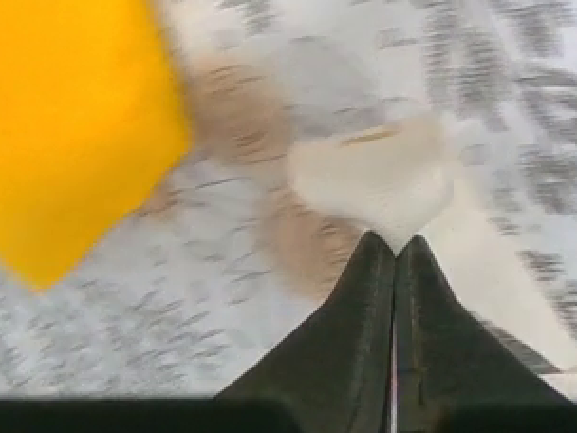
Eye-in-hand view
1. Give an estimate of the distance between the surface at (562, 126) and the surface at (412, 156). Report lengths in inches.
1.4
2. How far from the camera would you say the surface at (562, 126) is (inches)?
7.0
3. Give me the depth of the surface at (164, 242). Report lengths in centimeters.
23.5
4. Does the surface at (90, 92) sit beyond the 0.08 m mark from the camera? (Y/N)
Y.
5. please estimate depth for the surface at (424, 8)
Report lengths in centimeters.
17.5
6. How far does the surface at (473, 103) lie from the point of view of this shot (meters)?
0.182
